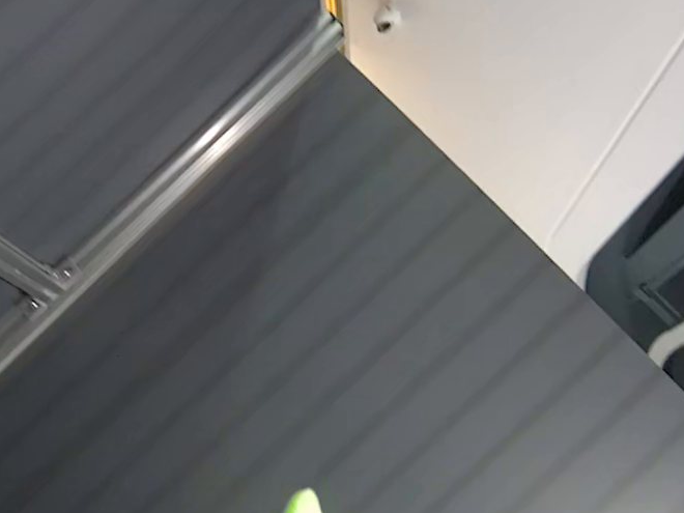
Input: Tell me how far into the scene point column 250, row 161 sits, measured from the camera.
Output: 93.9 cm
Input: Give an estimate of the distance between point column 250, row 161 and point column 102, row 78.
Output: 25.7 cm
Input: Tell me the distance from the viewpoint to point column 63, row 233.
Output: 85.0 cm
Input: distance camera point column 533, row 496
Output: 79.7 cm
Input: Does point column 401, row 273 appear closer to the camera than point column 11, row 94 in this picture?
Output: no
Input: Camera distance of point column 309, row 273?
Output: 88.9 cm
